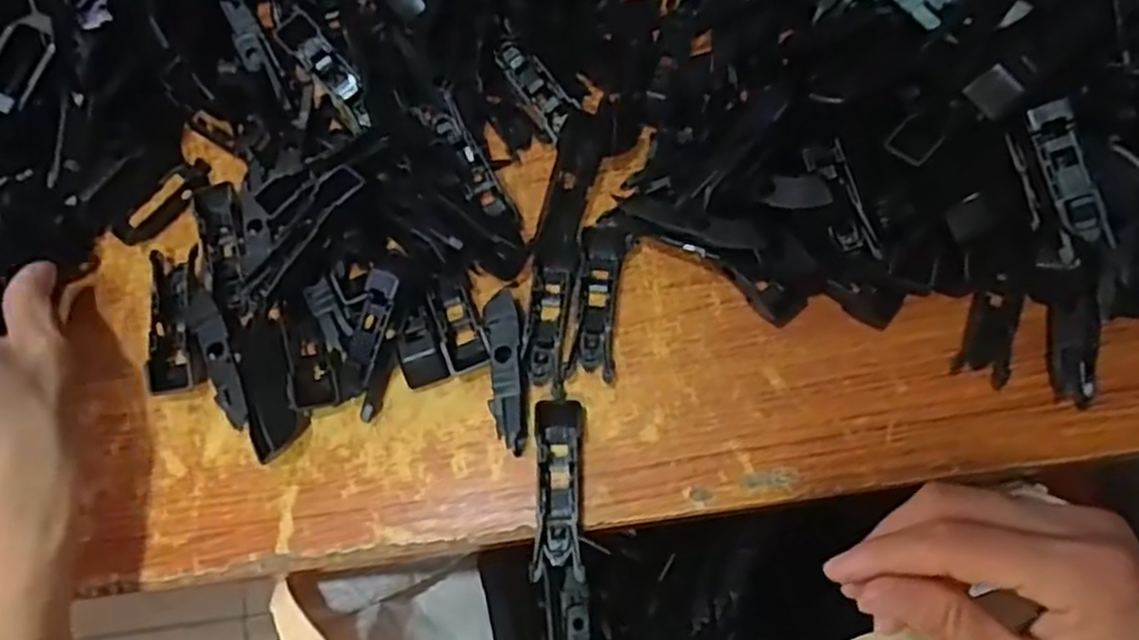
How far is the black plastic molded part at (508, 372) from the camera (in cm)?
31.8
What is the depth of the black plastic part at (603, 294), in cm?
33.0
